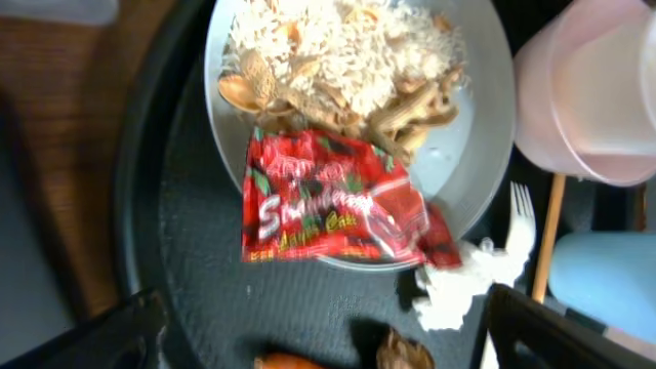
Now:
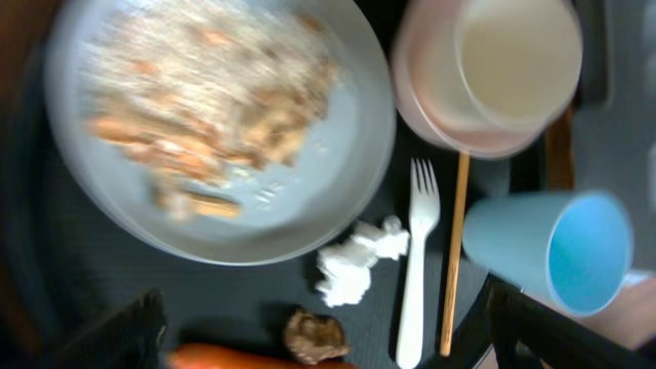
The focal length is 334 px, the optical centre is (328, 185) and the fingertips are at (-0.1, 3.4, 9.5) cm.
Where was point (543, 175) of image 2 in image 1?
[630, 217]
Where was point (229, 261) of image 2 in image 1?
[330, 257]
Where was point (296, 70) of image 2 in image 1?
[430, 63]
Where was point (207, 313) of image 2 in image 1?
[298, 319]
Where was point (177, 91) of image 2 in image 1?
[318, 61]
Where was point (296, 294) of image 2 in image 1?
[388, 311]
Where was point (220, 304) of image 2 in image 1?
[313, 312]
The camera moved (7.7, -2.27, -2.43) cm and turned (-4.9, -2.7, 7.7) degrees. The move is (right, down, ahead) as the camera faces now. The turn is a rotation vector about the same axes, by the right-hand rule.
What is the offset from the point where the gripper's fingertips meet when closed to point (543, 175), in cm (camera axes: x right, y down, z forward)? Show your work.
Match in image 1: (630, 217)
Lens distortion: small
With the camera's turn undone = (630, 217) rotated by (4.9, 2.7, -7.7) degrees = (660, 146)
Shift in x = 660 - 543 = 117 px
Pixels from centre = 660 - 328 = 332 px
Depth = (focal length * move right - pixels from centre * move ahead) / shift = (334 * 7.7 - 332 * (-2.43)) / 117 = (2571.8 - (-806.76)) / 117 = 3378.56 / 117 = 28.9 cm
Right of the camera: about 18.8 cm
Down from the camera: about -0.8 cm
From the fingertips = (right, down, depth) - fingertips = (18.8, -0.8, 28.9) - (-0.1, 3.4, 9.5) = (18.9, -4.2, 19.4) cm
Is that point where the fingertips would close? no
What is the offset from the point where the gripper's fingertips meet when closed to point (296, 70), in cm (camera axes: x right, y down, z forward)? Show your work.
Match in image 1: (430, 63)
Lens distortion: small
With the camera's turn undone = (430, 63) rotated by (4.9, 2.7, -7.7) degrees = (431, 13)
Shift in x = 431 - 296 = 135 px
Pixels from centre = 431 - 328 = 103 px
Depth = (focal length * move right - pixels from centre * move ahead) / shift = (334 * 7.7 - 103 * (-2.43)) / 135 = (2571.8 - (-250.29)) / 135 = 2822.09 / 135 = 20.9 cm
Right of the camera = (x - centre x) * depth / focal length = (296 - 328) * 20.9 / 334 = -2.0 cm
Down from the camera = (y - centre y) * depth / focal length = (70 - 185) * 20.9 / 334 = -7.2 cm
From the fingertips = (right, down, depth) - fingertips = (-2.0, -7.2, 20.9) - (-0.1, 3.4, 9.5) = (-1.9, -10.6, 11.4) cm
Is that point where the fingertips would close? no
